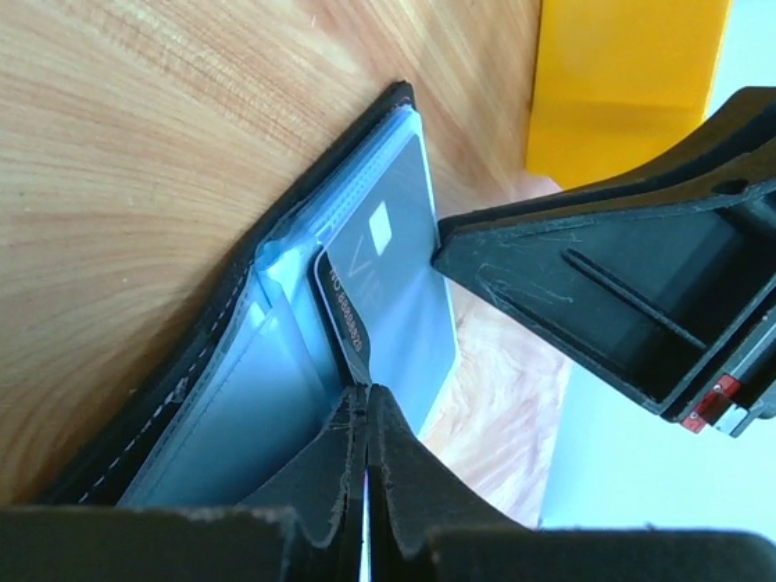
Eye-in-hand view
> Is the yellow bin at (630, 35) more or less of a hazard to an arm working on the left side of the view than to one on the right?
less
> Compared with panning right, does panning the camera left carry more or less chance of the yellow bin at (630, 35) blocking the middle of the view?
less
